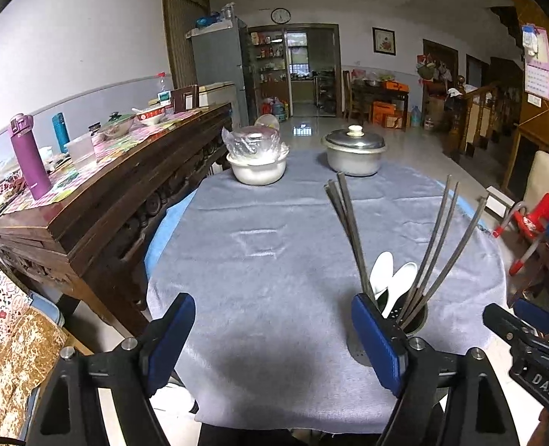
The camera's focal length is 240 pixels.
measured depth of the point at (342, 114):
4306 millimeters
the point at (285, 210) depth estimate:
563 millimeters
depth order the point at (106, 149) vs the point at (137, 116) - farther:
the point at (137, 116)
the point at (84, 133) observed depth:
1089 millimeters
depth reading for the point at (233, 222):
537 millimeters
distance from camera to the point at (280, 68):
4046 millimeters
